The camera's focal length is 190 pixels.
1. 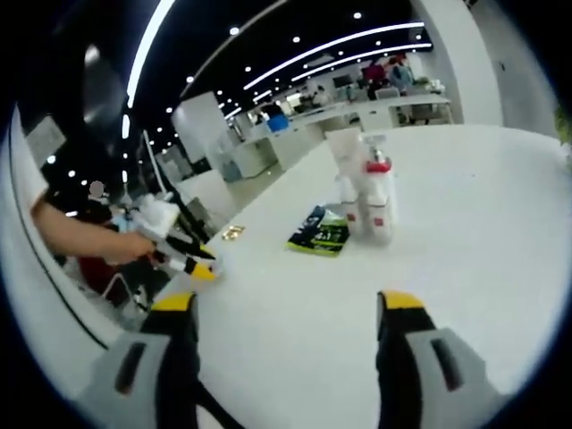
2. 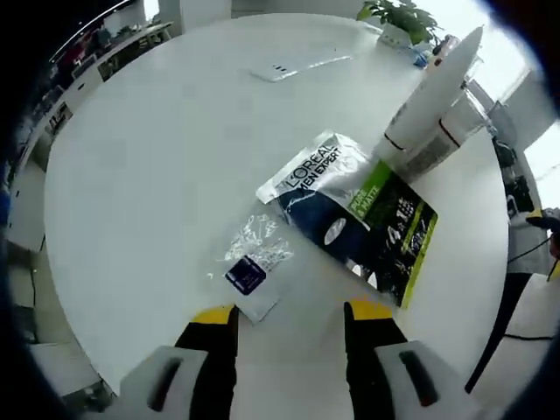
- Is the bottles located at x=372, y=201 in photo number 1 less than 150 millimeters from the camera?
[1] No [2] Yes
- 1
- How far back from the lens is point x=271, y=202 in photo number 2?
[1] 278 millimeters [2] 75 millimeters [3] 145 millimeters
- 3
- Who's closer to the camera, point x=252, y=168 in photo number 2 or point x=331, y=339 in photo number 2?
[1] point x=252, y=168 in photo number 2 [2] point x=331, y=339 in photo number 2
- 2
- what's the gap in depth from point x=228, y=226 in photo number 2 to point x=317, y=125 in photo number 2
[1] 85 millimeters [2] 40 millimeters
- 2
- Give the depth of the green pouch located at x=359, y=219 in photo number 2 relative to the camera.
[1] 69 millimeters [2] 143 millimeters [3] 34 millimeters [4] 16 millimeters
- 2
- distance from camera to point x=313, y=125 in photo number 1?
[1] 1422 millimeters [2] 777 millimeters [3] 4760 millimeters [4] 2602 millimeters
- 4
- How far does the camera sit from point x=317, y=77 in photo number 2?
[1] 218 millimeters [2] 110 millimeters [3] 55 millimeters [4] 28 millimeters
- 1
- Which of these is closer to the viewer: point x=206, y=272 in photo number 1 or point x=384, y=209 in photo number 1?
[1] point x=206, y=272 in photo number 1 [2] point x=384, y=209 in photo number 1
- 2
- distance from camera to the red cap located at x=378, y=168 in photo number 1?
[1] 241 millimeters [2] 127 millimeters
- 1
